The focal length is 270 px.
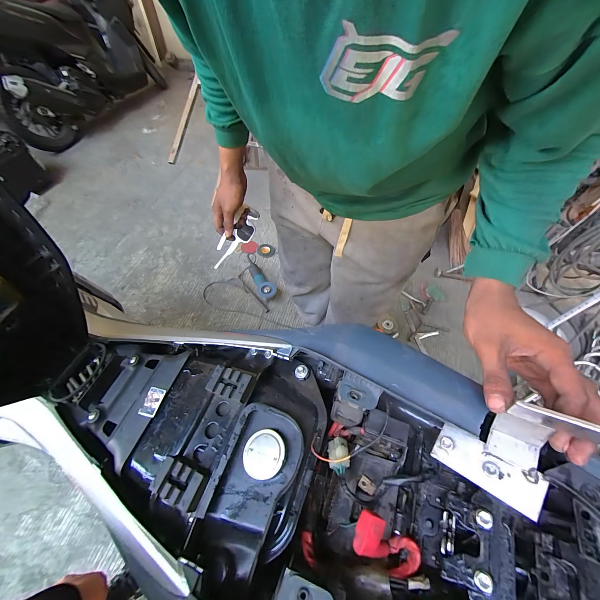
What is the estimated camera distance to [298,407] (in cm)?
37.8

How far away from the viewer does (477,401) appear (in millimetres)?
286

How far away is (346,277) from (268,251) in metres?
0.988

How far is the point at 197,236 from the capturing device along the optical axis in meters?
1.651

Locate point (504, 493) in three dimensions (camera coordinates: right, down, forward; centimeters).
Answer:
(19.0, 18.0, 25.0)

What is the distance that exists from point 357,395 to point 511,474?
0.155 metres

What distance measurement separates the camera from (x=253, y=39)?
220 mm

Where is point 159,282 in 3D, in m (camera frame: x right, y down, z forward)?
(-0.743, -0.095, 1.423)

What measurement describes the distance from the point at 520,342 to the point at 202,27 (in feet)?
1.368

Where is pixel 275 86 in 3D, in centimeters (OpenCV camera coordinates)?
(-2.2, -19.8, 24.8)

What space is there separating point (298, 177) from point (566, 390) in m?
0.378

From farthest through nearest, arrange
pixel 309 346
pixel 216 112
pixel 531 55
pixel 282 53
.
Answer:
pixel 216 112 → pixel 309 346 → pixel 282 53 → pixel 531 55

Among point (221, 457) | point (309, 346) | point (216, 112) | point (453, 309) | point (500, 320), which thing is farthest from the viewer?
point (453, 309)

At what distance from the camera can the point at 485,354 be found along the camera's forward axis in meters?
0.271

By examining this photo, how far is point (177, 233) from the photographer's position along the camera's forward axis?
64.21 inches

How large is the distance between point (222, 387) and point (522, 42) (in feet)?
1.420

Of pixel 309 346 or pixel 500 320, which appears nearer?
pixel 500 320

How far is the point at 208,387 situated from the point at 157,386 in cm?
9.5

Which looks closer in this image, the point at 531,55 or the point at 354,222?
the point at 531,55

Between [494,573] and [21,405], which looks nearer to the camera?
[494,573]

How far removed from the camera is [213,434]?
0.367 m

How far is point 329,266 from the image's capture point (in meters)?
0.732

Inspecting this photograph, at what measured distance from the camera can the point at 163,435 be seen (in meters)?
0.386
